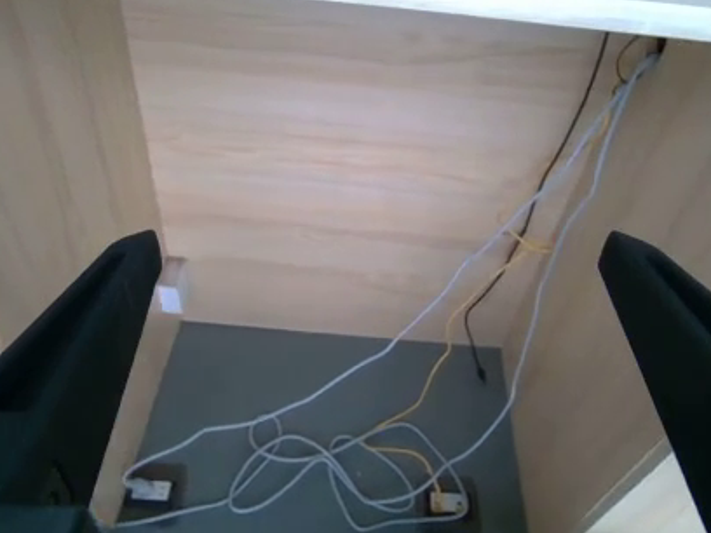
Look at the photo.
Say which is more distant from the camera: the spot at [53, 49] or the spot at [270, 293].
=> the spot at [270, 293]
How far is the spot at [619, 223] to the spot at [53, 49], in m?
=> approx. 0.757 m
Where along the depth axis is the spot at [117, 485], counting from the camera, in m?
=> approx. 0.976 m
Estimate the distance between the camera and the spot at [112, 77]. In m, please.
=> approx. 0.794 m
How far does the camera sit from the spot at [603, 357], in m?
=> approx. 0.840 m
